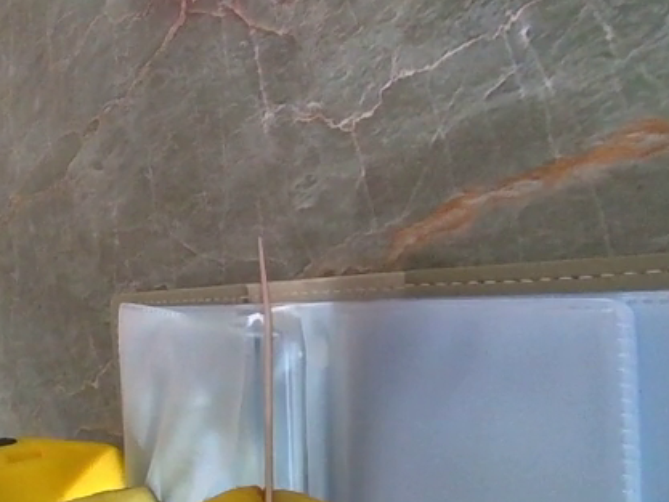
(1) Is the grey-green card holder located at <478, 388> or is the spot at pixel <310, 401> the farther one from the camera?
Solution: the spot at pixel <310, 401>
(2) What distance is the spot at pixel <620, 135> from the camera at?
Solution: ~4.0 in
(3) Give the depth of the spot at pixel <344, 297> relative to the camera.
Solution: ~5.3 in
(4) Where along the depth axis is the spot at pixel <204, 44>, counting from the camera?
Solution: ~6.8 in
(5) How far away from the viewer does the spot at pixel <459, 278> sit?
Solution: ~4.6 in
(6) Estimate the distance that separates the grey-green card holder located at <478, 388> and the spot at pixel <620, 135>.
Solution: ~1.8 in
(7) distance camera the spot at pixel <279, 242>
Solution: ~5.8 in
